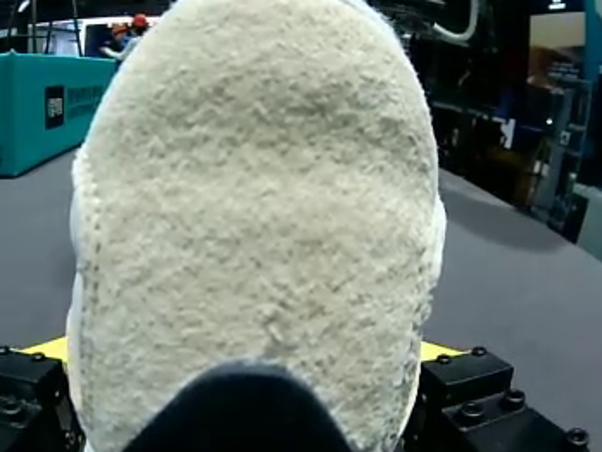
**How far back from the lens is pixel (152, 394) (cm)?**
4.8

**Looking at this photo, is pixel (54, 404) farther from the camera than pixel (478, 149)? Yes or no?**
no

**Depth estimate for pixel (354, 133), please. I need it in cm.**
5.1

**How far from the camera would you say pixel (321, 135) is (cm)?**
5.0

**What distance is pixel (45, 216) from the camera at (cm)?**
23.7

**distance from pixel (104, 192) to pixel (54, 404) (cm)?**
5.2

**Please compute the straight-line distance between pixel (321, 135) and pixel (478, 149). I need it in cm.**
316.3

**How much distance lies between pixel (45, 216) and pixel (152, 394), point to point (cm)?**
26.1

